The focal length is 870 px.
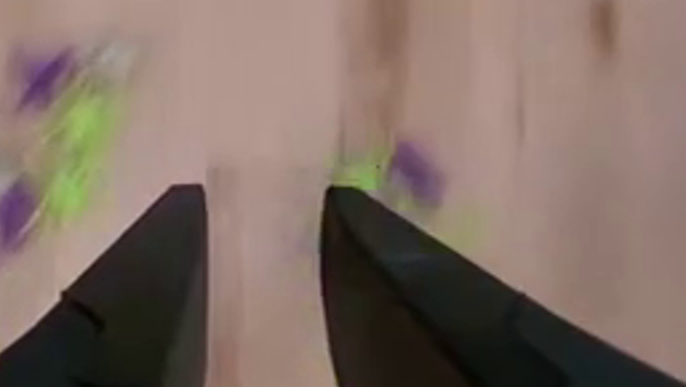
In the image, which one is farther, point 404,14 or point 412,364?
point 404,14

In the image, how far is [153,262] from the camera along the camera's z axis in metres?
0.081

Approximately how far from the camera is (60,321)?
6.9cm

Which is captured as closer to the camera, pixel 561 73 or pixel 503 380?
pixel 503 380

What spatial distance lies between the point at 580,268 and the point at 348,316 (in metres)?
0.193

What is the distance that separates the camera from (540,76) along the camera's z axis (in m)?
0.282

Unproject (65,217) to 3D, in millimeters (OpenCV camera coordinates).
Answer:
(-91, 8, 275)

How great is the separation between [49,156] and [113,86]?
0.102 feet

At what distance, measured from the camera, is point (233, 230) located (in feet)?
0.906

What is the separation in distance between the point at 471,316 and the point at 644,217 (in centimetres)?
21.7

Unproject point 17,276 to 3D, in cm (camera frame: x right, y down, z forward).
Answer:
(-10.6, 2.7, 27.4)

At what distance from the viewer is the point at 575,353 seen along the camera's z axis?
7.2 centimetres

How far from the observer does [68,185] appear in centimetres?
27.5

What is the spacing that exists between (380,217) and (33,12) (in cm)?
22.3

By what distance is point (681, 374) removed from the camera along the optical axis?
275mm

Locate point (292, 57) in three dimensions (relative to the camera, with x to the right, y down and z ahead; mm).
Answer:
(-17, -44, 281)

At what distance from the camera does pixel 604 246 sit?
0.911 feet

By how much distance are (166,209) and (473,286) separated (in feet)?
0.114

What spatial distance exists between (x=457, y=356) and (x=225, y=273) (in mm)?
210

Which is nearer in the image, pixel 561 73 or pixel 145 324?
pixel 145 324

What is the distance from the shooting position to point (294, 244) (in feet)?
0.906
